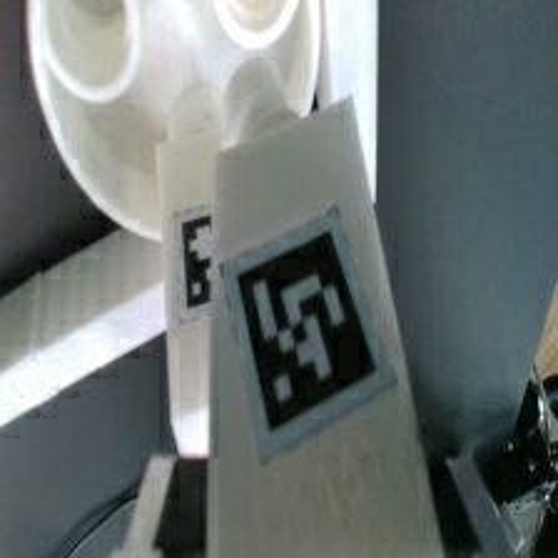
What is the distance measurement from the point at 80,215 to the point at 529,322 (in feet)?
1.252

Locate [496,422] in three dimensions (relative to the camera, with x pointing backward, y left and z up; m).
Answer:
(-0.470, -0.255, -0.099)

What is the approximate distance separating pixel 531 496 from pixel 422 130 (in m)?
0.414

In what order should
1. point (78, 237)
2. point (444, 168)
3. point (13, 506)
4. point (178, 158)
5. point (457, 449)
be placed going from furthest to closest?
point (457, 449), point (13, 506), point (444, 168), point (78, 237), point (178, 158)

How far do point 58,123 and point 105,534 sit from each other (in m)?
0.250

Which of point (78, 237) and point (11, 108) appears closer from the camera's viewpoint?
point (11, 108)

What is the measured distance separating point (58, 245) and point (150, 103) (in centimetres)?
7.2

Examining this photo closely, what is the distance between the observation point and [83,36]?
147mm

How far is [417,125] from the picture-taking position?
229 millimetres

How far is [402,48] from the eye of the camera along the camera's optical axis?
0.203 m

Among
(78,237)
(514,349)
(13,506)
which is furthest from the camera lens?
(514,349)

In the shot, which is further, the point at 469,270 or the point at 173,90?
the point at 469,270

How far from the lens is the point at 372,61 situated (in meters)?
0.165

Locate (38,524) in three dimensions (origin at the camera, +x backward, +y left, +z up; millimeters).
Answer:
(-305, 189, -109)

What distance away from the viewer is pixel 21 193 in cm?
18.3

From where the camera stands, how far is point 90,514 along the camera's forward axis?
0.317 metres

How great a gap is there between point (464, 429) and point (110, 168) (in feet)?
1.382

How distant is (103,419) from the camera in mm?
269

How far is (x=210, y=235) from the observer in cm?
14.6

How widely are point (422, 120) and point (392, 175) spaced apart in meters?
0.025

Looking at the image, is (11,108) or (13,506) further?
(13,506)

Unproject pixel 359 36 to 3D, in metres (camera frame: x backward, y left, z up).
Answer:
(-0.158, -0.031, 0.054)

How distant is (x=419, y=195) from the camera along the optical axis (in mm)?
256
